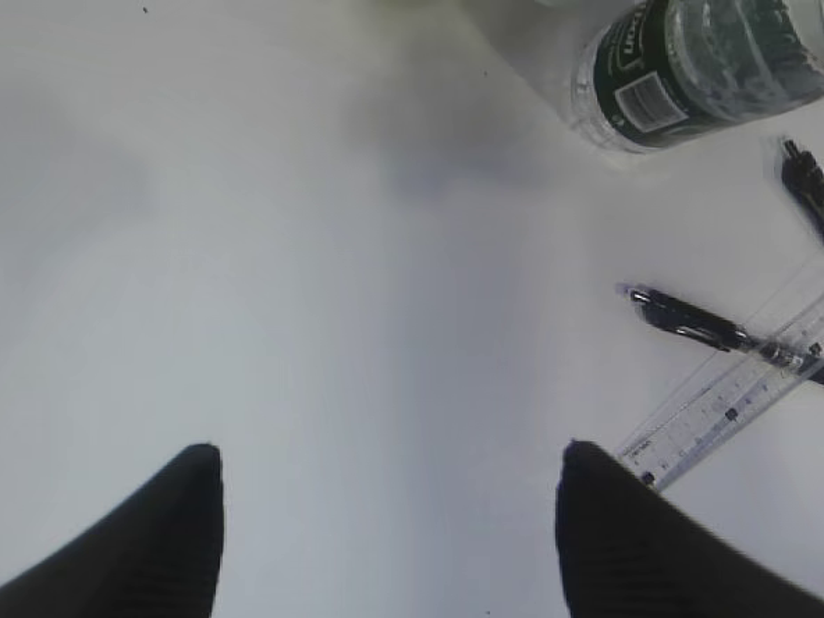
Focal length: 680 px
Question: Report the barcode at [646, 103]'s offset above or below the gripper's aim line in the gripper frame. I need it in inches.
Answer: Shift 2.1in up.

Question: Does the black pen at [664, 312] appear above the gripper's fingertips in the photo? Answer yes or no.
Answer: Yes.

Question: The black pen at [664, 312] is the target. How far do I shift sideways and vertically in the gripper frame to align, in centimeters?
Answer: Go 13.2cm right and 4.5cm down.

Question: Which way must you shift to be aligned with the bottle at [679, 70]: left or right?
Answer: From what I can see, right.

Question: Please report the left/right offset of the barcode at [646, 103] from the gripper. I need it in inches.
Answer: For the barcode at [646, 103]: 3.9in right.

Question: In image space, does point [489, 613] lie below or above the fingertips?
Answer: In the photo, point [489, 613] is below the fingertips.

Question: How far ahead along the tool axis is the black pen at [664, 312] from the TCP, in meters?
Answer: 0.203m ahead.

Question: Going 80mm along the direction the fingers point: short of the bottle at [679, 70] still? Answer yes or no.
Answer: Yes

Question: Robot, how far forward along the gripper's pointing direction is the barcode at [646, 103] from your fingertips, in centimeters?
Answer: Estimated 17.3cm.

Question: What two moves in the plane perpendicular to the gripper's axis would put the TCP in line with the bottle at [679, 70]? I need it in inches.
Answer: Shift 3.9in right and 2.6in up.

